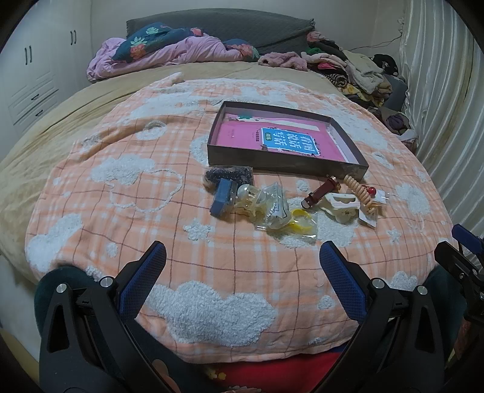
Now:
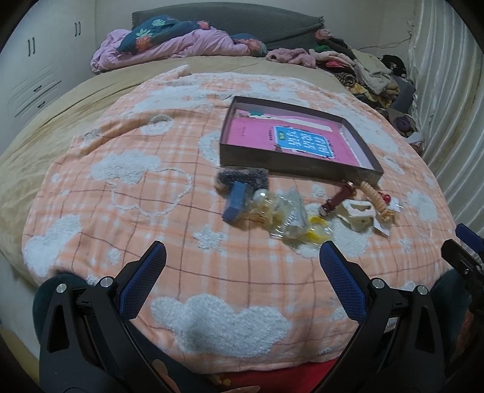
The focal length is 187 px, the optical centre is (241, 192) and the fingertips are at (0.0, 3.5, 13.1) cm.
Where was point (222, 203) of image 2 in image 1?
[210, 199]
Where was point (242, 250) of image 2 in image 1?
[228, 241]
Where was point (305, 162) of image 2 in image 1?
[290, 160]
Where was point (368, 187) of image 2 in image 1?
[351, 181]
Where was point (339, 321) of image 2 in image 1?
[326, 310]
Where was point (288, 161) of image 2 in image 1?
[273, 159]
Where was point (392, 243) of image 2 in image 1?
[379, 234]
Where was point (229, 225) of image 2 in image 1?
[216, 218]
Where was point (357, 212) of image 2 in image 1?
[341, 204]
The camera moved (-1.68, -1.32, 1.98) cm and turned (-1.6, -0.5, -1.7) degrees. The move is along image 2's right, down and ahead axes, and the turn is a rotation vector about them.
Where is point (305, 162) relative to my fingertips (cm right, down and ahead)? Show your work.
Same point in image 1: (290, 160)
Lens distortion: too large to triangulate
Estimated depth ≈ 27.2 cm
Right of the camera ≈ 9.9 cm
Down from the camera ≈ -4.6 cm
Offset = (right, down, depth) − fingertips = (9.9, -4.6, 27.2) − (0.0, 3.5, 13.1) = (9.9, -8.1, 14.1) cm
Would closing now pinch that exact spot? no
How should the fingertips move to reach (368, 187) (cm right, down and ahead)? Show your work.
Same point in image 1: (351, 181)
Lens distortion: too large to triangulate
Estimated depth ≈ 24.6 cm
Right of the camera ≈ 20.1 cm
Down from the camera ≈ -0.7 cm
Offset = (right, down, depth) − fingertips = (20.1, -0.7, 24.6) − (0.0, 3.5, 13.1) = (20.1, -4.2, 11.5) cm
Would closing now pinch that exact spot? no
